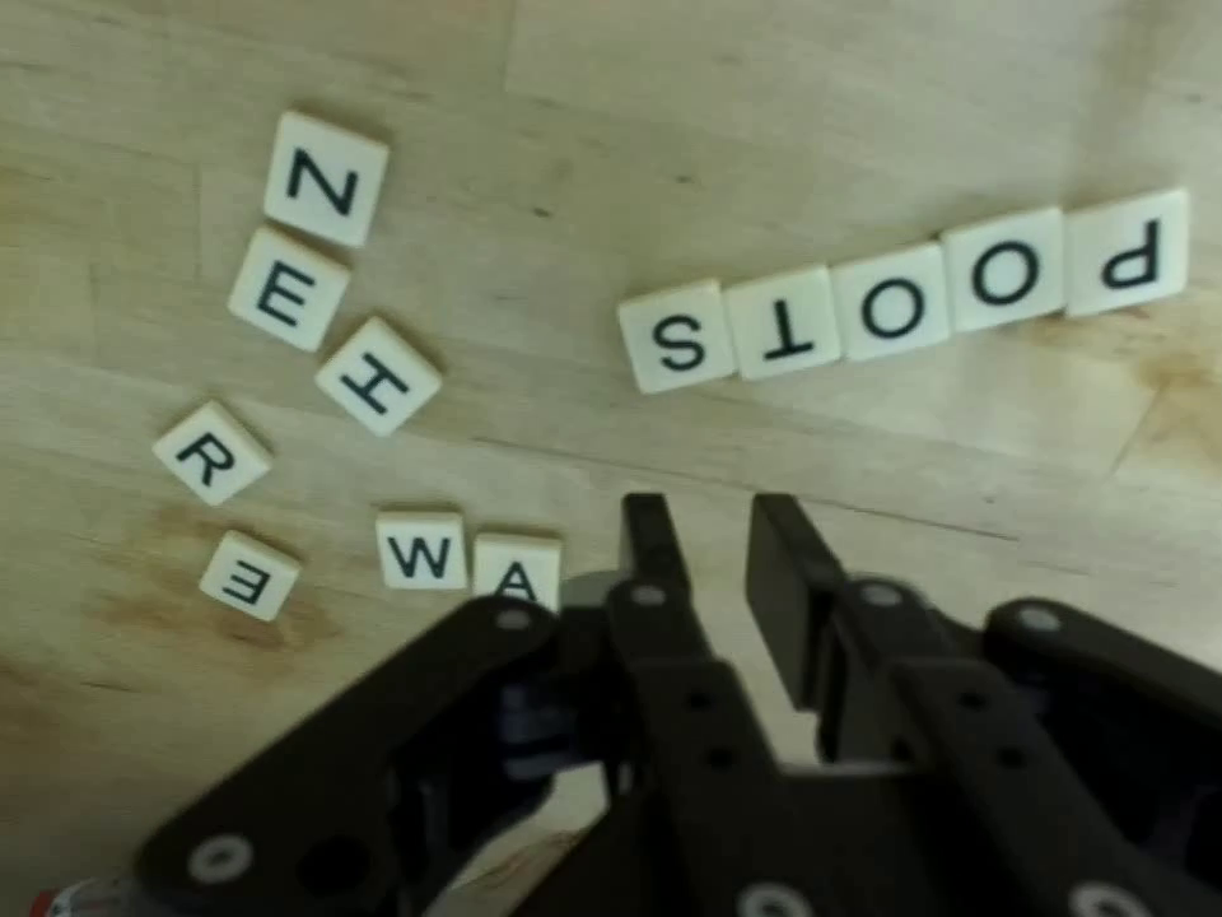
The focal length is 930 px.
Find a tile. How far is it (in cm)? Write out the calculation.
Position in the image: (517, 559)
Edges: (473, 566), (560, 574)
Span in the image = √((560 − 473)² + (574 − 566)²) = 87 px
True span ≈ 1.9 cm
Distance = focal length × true span / span in the image = 930 × 1.9 / 87 = 20.3 cm
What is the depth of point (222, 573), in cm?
21.3
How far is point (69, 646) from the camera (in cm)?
23.6
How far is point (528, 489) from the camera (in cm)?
19.8
